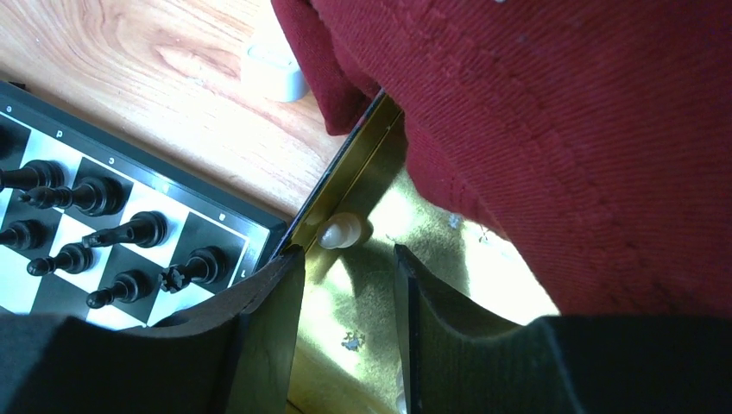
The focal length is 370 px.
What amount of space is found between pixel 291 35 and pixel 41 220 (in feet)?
0.553

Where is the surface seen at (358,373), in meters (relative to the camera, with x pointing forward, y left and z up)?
(0.180, 0.002, -0.082)

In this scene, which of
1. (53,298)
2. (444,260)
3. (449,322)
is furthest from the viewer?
(53,298)

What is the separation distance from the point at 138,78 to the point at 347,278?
0.149 m

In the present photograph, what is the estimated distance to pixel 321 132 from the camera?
177 millimetres

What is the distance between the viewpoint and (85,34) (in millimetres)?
195

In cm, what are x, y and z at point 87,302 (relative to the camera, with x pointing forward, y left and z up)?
(16.6, 12.4, -4.4)

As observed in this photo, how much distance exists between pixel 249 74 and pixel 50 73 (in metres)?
0.131

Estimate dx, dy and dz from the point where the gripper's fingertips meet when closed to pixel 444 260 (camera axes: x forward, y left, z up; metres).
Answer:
(0.020, -0.043, -0.006)

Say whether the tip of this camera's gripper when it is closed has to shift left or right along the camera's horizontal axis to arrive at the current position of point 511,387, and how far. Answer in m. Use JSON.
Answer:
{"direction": "right", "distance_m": 0.022}

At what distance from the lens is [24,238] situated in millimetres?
186

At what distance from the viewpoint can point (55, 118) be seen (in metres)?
0.183

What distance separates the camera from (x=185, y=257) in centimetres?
17.5

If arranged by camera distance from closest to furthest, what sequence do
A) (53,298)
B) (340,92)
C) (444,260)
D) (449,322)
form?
(449,322)
(340,92)
(444,260)
(53,298)

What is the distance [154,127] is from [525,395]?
208 mm

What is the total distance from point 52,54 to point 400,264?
0.724 feet

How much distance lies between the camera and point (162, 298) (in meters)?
0.179

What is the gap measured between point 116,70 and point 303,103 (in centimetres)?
10.4

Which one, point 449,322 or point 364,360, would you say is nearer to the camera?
point 449,322

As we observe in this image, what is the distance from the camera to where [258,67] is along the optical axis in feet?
0.498

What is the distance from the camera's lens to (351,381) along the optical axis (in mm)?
181

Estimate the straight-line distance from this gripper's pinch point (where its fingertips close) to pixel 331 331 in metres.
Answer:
0.054

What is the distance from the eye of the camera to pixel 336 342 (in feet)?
0.594

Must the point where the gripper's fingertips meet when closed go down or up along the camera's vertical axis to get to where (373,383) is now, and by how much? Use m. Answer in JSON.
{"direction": "down", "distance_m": 0.067}

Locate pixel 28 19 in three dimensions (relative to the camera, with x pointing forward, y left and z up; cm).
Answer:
(20.0, 18.1, 10.0)

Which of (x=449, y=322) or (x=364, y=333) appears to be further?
(x=364, y=333)
